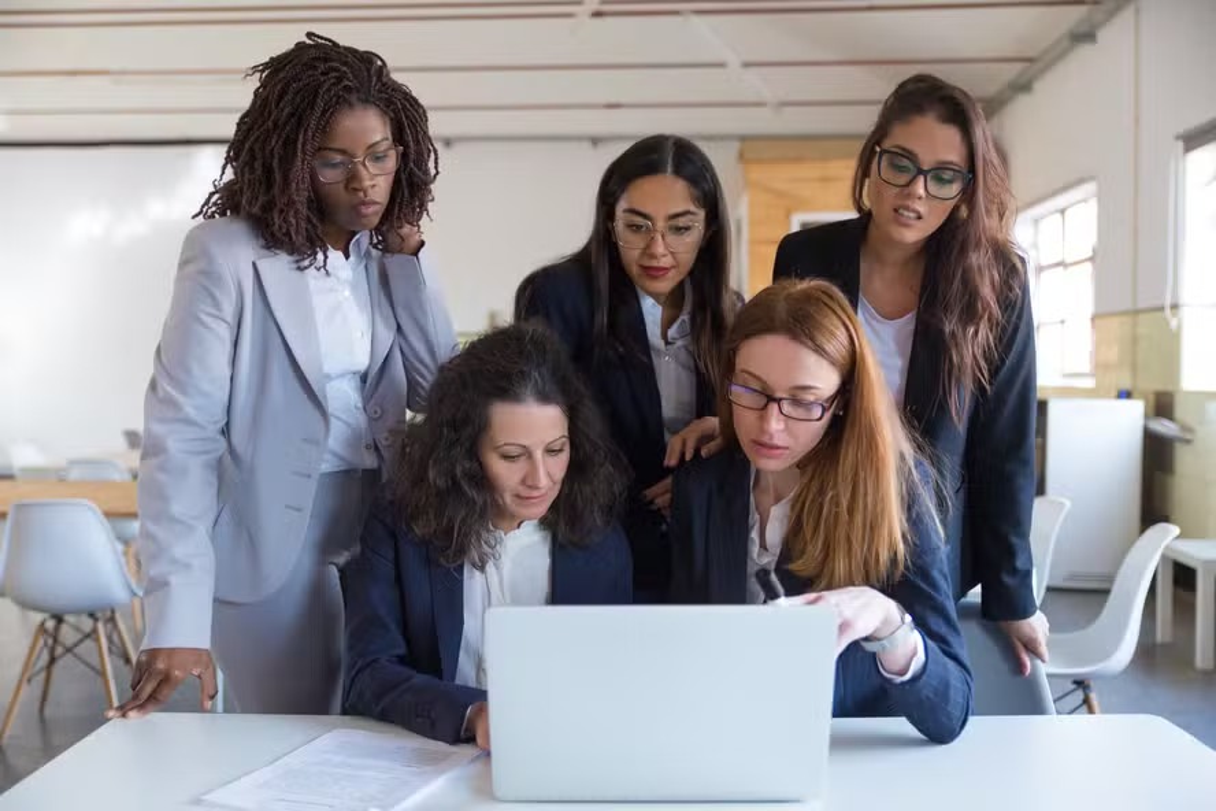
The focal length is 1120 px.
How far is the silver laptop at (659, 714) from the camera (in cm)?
108.9
